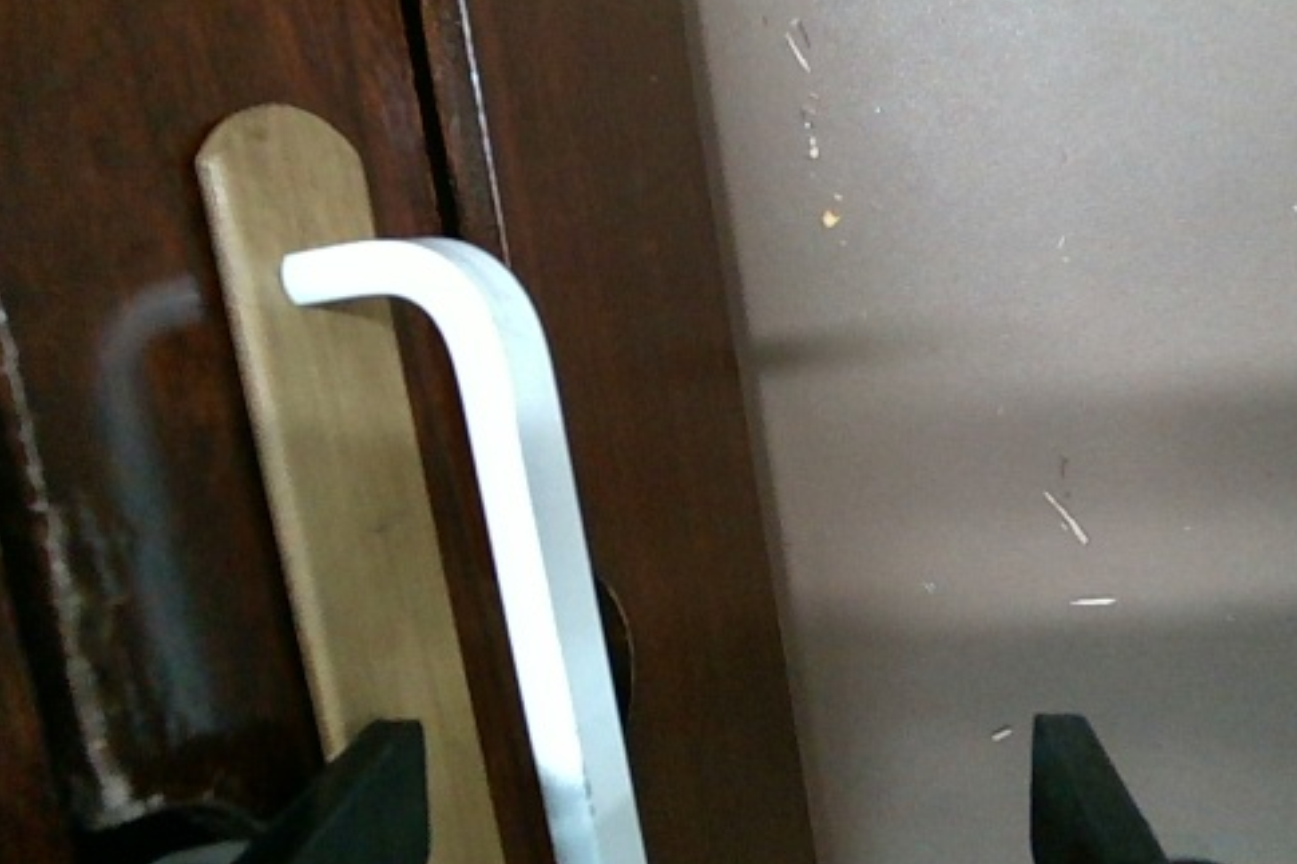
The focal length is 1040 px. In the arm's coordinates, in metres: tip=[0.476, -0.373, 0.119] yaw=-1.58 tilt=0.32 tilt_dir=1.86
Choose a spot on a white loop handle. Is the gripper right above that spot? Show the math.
White loop handle: at (533, 552)
Going straight down, the gripper lands at: (896, 494)
Error right in the picture ~ -0.016 m
Error up in the picture ~ 0.041 m (measured in the arm's xy plane; from this camera angle, the point appears below the landing spot)
Picture right, in the arm's axes = (cos(yaw), sin(yaw)) = (cos(-1.58), sin(-1.58)) = (-0.009, -1.000)
Picture up, in the arm's axes = (-sin(yaw), cos(yaw)) = (1.000, -0.009)
Move = error right * picture right + error up * picture up = -0.016 * (-0.009, -1.000) + 0.041 * (1.000, -0.009) = (0.041, 0.016) m
Goal = tip + move = (0.476, -0.373) + (0.041, 0.016) = (0.517, -0.357) m
Length of the move = sqrt(0.041**2 + 0.016**2) = 0.044 m
Lined up (within 0.02 m)? 0.044 >= 0.02, so no
